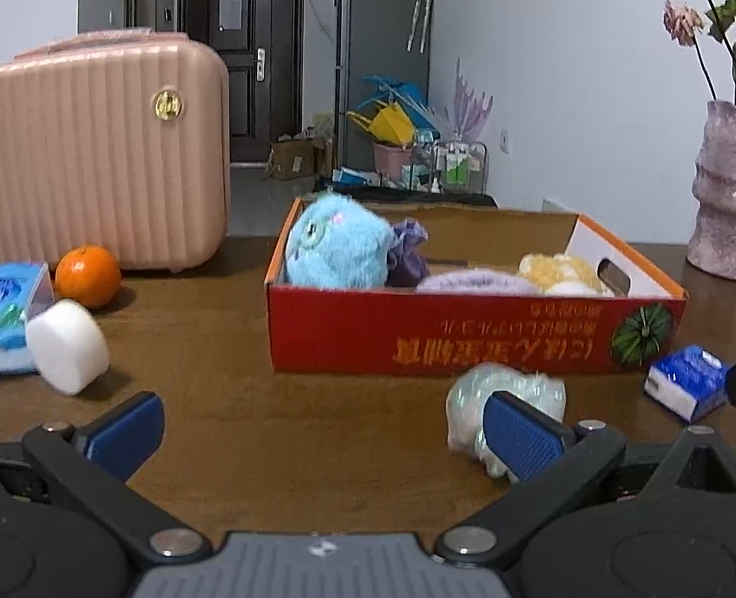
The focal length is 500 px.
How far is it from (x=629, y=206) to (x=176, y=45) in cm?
112.2

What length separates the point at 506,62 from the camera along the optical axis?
5.850 feet

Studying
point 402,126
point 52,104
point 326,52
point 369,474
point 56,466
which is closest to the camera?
point 56,466

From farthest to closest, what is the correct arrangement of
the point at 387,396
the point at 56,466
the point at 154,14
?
the point at 154,14
the point at 387,396
the point at 56,466

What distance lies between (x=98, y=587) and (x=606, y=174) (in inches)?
55.70

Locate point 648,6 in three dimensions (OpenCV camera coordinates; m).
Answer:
(0.696, -0.685, 0.919)

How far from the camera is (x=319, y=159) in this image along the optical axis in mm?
4129

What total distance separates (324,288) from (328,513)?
144 mm

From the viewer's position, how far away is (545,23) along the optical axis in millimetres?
1428

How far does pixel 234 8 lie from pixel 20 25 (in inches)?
96.65

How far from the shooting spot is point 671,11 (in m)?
0.512

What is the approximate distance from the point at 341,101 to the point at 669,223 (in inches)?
91.31

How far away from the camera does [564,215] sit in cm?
54.1

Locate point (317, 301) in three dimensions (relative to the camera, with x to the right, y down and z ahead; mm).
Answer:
(-33, 2, 328)

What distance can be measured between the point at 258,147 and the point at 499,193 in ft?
10.619

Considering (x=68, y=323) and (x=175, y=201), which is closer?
(x=68, y=323)

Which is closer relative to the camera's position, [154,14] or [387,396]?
[387,396]

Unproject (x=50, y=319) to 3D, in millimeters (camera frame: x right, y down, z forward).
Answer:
(-208, 16, 284)

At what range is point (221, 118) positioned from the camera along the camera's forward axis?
0.449m

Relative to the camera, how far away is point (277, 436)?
0.970 ft

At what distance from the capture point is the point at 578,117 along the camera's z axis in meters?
1.329

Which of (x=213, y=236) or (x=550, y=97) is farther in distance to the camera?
(x=550, y=97)

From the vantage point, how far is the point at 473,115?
7.140 feet
